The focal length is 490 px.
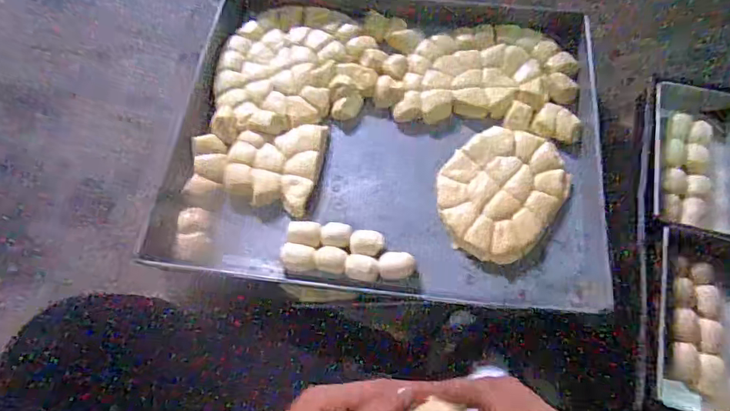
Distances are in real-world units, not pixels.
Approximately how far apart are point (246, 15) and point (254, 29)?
0.080 feet

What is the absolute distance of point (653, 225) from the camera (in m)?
0.576

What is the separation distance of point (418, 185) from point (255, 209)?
0.689 ft

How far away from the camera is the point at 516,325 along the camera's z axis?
571 mm

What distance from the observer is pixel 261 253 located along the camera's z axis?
61.2 centimetres

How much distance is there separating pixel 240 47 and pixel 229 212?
23.4 centimetres

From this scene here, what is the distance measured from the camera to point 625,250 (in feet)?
1.885

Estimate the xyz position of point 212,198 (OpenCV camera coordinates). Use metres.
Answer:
(-0.190, -0.010, 0.621)

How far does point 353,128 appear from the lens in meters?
0.657

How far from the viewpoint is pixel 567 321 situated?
564 mm

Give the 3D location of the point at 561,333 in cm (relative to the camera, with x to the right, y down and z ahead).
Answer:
(22.8, 14.8, 56.2)

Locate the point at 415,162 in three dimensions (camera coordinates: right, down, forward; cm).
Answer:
(6.7, -5.8, 64.2)

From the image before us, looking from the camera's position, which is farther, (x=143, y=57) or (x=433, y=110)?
(x=143, y=57)

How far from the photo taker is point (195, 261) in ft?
1.968

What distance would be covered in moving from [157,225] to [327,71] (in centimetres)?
29.0

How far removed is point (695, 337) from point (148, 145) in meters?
0.799

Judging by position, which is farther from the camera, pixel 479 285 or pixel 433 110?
pixel 433 110

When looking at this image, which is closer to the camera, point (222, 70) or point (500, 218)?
point (500, 218)

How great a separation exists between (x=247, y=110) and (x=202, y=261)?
19.9 centimetres

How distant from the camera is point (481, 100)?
2.085ft

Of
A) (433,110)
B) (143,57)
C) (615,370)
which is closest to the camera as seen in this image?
(615,370)

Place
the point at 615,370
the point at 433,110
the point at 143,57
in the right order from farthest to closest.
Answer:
the point at 143,57
the point at 433,110
the point at 615,370

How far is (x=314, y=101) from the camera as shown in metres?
0.650
